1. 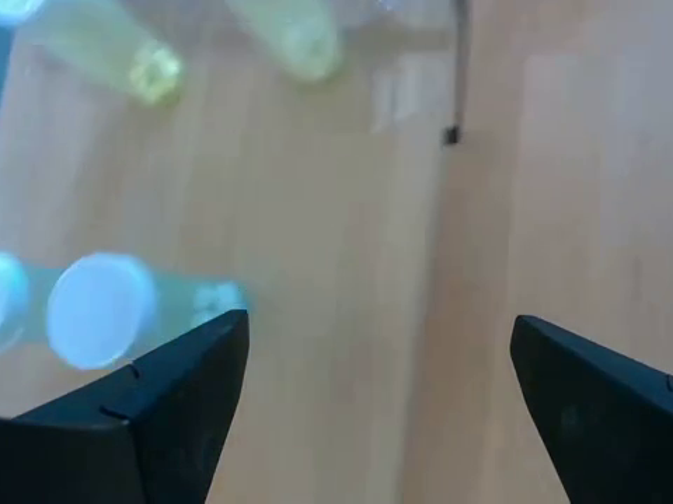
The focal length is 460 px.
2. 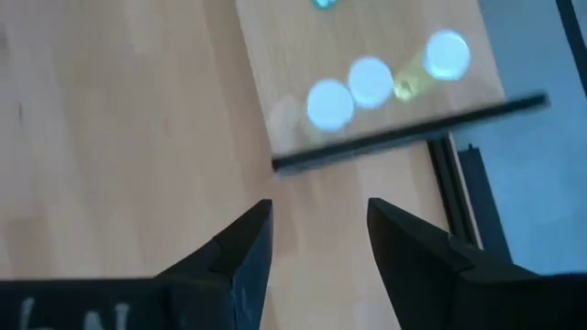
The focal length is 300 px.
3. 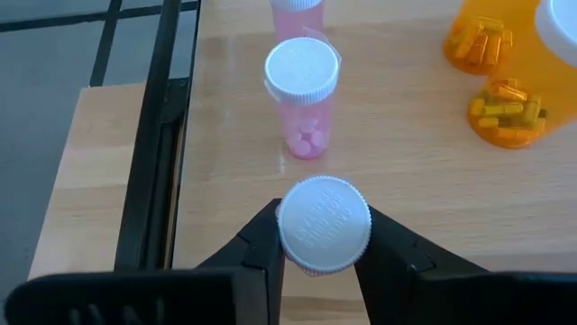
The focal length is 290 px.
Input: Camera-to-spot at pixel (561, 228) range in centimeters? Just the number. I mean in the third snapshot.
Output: 13.7
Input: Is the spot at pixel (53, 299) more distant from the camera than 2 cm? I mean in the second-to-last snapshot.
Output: yes
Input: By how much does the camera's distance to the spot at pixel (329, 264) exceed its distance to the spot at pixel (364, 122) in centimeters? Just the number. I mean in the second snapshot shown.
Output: 14.1
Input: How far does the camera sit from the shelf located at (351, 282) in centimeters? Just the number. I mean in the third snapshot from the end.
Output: 15.3
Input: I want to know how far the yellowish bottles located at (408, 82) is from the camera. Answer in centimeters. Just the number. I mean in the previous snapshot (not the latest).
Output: 22.4
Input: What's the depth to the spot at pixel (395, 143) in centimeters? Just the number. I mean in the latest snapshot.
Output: 16.1
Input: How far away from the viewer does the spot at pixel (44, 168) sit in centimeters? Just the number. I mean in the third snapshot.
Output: 137.2
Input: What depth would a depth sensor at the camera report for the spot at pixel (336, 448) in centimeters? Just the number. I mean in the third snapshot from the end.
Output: 14.8
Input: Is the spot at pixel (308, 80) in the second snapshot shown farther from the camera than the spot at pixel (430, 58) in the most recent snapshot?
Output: yes
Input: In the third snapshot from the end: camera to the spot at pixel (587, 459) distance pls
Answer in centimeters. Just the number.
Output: 7.8
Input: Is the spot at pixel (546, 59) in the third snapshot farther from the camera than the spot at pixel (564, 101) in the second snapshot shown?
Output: no
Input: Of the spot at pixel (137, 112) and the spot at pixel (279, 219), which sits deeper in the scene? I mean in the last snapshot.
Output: spot at pixel (137, 112)
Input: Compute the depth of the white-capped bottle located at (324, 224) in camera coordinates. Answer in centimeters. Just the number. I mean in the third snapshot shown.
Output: 8.7
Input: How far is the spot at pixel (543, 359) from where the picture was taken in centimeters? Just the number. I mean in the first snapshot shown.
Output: 9.0
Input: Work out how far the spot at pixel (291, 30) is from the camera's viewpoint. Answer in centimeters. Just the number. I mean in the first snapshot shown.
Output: 14.1
